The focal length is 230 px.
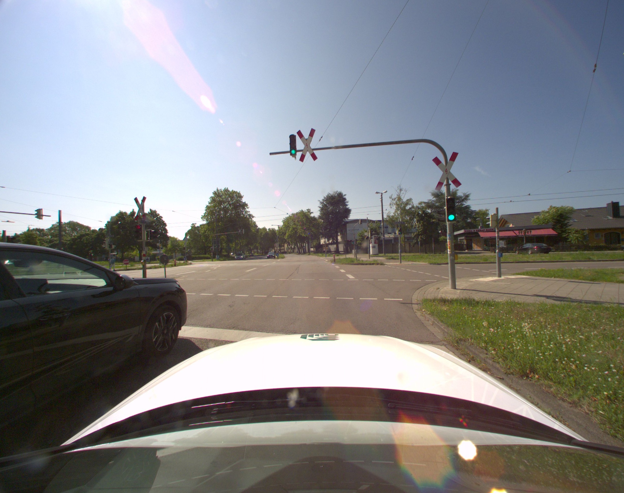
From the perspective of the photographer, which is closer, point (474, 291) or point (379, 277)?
point (474, 291)

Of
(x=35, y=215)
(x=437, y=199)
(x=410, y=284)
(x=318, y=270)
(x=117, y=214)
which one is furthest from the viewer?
(x=437, y=199)

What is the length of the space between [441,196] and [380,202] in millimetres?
36605

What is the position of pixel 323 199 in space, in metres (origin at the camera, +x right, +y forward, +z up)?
(2.18, 68.34, 13.07)

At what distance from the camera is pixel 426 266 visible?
16409 millimetres

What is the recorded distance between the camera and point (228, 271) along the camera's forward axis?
17882mm

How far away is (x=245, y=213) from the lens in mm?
63315

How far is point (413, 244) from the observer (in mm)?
44431

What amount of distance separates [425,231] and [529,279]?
111 feet

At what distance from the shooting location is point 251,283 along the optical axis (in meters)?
10.6

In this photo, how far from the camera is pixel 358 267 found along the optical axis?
17.0 meters

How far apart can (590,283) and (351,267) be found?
37.4 ft

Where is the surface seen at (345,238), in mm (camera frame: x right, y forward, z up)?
(8499, 68205, 1862)

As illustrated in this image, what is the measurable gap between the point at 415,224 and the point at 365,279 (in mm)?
36091

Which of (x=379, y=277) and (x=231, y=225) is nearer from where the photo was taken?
(x=379, y=277)

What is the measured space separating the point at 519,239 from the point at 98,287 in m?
51.6

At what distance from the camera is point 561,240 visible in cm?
3562

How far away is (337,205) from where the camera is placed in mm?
66157

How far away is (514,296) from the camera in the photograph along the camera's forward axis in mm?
6714

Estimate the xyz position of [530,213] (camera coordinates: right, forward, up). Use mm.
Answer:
(43127, 46978, 6239)

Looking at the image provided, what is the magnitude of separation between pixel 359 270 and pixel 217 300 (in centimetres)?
986

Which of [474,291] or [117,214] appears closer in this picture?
[474,291]

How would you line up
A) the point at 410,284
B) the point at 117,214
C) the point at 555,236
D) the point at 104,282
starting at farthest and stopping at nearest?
the point at 117,214, the point at 555,236, the point at 410,284, the point at 104,282
